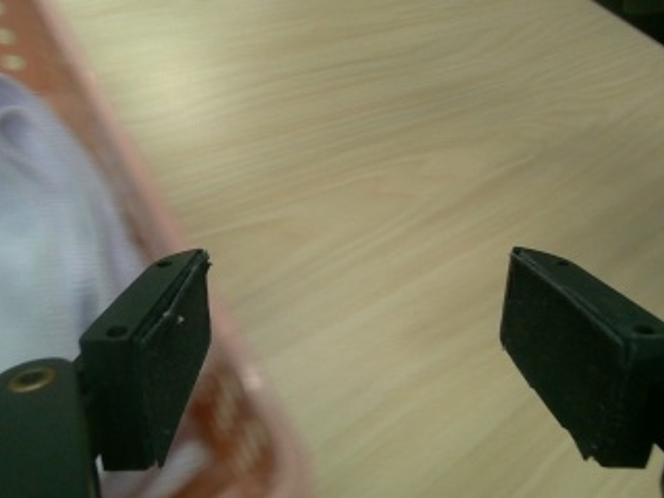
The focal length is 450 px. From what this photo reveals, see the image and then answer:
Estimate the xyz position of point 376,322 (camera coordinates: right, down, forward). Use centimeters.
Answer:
(2.3, 3.8, 23.4)

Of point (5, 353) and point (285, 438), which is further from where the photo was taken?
point (5, 353)

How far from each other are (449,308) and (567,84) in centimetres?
29.4

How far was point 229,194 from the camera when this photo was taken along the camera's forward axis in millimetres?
261

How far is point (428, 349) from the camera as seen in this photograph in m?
0.23

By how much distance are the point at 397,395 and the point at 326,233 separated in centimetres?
9.7

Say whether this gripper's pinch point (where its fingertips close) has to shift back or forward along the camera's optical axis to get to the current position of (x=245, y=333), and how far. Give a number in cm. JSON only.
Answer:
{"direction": "forward", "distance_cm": 10.1}

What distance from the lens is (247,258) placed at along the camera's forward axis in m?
0.24

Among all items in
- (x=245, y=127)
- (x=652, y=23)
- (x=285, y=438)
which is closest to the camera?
(x=285, y=438)

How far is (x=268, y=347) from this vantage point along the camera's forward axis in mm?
213

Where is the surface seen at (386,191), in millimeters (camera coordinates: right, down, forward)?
(35, -36, 290)

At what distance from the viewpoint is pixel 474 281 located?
263mm

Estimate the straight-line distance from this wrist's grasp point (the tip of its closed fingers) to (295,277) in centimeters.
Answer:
12.7

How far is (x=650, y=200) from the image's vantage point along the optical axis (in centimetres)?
34.5

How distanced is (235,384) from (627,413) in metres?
0.10

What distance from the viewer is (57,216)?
0.615 ft

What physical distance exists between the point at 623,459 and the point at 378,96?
314 mm

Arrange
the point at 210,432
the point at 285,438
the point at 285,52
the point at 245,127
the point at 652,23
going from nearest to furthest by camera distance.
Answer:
the point at 285,438 → the point at 210,432 → the point at 245,127 → the point at 285,52 → the point at 652,23

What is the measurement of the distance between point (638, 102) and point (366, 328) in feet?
1.24

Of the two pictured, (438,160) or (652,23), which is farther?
(652,23)

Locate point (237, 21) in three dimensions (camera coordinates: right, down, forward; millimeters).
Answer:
(-77, -186, 363)

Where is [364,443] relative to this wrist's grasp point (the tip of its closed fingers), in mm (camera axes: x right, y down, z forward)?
(9, 78, 85)

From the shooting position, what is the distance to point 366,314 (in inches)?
9.26

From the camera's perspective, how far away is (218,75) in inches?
12.59

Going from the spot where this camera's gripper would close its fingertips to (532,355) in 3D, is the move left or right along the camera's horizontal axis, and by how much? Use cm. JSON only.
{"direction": "right", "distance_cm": 3.4}

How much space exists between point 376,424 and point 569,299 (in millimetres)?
145
